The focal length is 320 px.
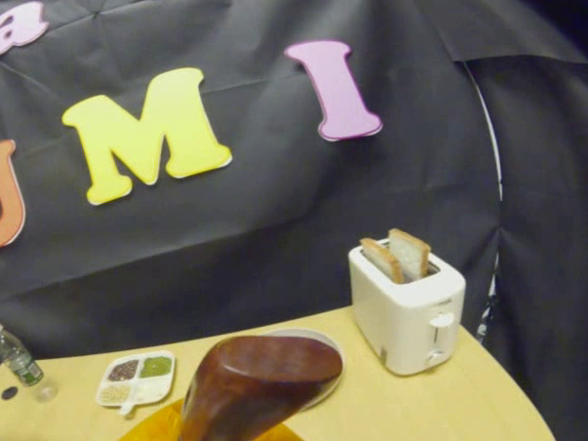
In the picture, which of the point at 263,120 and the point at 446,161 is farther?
the point at 446,161

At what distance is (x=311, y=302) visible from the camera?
0.791 m

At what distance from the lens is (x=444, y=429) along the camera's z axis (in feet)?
1.007

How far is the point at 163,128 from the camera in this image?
26.26 inches

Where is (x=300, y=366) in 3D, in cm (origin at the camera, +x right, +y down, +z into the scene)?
(0.3, 3.6, 6.4)

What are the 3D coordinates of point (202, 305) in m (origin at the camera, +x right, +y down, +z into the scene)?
(-0.223, 0.239, 0.728)

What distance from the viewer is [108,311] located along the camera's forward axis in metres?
0.664

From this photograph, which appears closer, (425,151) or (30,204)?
(30,204)

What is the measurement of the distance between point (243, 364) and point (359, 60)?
2.857 feet

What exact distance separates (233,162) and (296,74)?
1.009 feet

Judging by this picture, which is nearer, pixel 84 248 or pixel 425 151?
pixel 84 248

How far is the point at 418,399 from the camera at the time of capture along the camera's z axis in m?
0.375

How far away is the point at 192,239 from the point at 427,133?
703mm

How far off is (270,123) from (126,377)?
69.8 centimetres

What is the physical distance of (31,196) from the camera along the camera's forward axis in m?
0.577

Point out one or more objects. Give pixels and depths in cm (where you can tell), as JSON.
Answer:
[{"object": "wooden spoon", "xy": [258, 382], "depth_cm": 5.8}, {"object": "water bottle", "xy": [16, 355]}, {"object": "divided dish", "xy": [136, 380], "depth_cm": 46.4}, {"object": "white toaster", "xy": [407, 310], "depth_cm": 38.8}, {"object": "wooden table", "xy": [451, 436]}]

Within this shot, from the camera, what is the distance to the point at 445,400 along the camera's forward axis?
0.359 m

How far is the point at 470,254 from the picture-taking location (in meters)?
0.859
